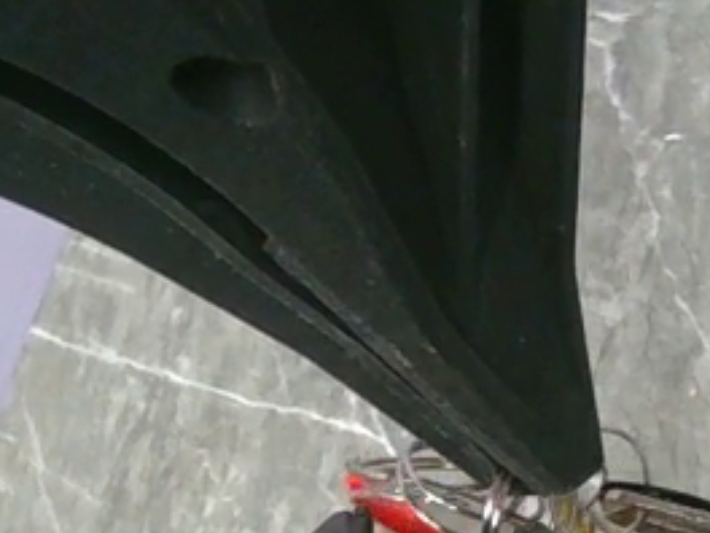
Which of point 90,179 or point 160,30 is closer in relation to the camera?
point 160,30

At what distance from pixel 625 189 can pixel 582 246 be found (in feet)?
0.106

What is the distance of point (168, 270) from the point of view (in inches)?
5.11

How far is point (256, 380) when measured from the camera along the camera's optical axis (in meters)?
0.602

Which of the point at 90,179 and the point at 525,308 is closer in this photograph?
the point at 90,179

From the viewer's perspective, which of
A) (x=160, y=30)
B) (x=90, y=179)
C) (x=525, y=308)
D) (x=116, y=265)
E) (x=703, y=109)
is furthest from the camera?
(x=116, y=265)

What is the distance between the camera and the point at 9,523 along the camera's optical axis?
66.7 centimetres

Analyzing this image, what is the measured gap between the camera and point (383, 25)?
0.131 m

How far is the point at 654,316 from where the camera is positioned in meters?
0.473

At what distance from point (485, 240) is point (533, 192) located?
0.014 m

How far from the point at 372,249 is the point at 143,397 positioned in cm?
55.5

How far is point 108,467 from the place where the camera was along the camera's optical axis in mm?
640

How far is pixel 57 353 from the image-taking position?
72.5cm

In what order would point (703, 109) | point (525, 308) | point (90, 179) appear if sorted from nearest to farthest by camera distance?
point (90, 179) < point (525, 308) < point (703, 109)

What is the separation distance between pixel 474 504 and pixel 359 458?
1.227 feet

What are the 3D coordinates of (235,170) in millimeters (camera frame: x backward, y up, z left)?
(-111, 8, 11)

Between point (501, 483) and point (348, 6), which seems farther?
point (501, 483)

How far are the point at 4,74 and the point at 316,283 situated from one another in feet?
0.119

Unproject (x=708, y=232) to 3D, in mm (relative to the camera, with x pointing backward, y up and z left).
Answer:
(-478, 14, -148)

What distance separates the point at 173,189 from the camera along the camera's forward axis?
4.57 inches

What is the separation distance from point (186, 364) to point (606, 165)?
25.4 centimetres

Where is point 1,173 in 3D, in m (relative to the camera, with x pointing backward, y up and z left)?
(-0.117, 0.008, 0.033)

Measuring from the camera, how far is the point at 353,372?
0.451 ft
